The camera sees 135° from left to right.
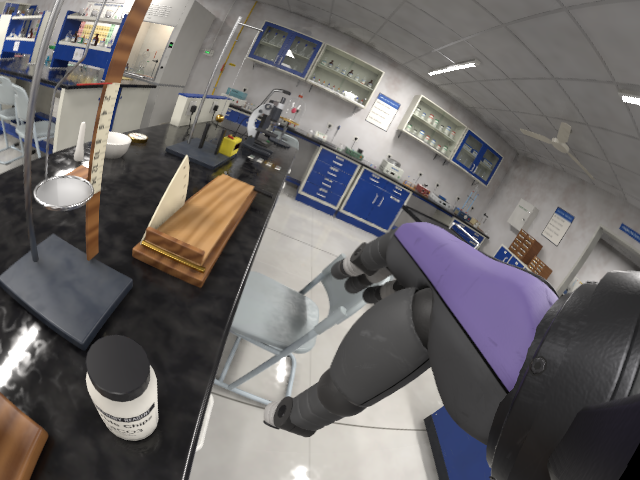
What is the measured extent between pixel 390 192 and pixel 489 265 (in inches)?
150.03

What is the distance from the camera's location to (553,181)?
2.994 metres

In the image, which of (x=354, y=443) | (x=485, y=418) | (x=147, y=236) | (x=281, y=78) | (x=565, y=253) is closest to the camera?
(x=485, y=418)

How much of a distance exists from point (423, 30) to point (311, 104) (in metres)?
2.051

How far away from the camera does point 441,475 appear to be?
3.376 feet

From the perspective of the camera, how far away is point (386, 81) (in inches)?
137.13

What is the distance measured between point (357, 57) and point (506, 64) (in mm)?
2316

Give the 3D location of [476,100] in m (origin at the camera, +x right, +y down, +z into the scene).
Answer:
(2.157, -1.923, 2.961)

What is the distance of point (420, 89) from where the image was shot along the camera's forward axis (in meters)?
3.521

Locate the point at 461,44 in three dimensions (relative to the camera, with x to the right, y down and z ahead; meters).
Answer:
(1.298, -1.793, 1.793)

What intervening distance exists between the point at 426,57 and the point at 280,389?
11.767ft

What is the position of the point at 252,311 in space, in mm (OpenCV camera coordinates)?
(-271, 287, 1040)

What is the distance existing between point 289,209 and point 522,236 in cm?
336.0

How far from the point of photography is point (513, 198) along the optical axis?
3781 millimetres

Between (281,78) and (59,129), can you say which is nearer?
(59,129)

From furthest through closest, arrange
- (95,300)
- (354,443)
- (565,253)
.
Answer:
(565,253), (354,443), (95,300)

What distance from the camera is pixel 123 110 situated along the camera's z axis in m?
2.047

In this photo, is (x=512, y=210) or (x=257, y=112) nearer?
(x=257, y=112)

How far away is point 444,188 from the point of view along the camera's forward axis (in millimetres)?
4266

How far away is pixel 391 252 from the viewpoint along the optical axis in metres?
0.115

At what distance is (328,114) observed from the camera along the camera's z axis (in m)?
3.727

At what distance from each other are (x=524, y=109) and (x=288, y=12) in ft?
11.182

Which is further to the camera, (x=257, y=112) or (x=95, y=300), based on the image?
(x=257, y=112)
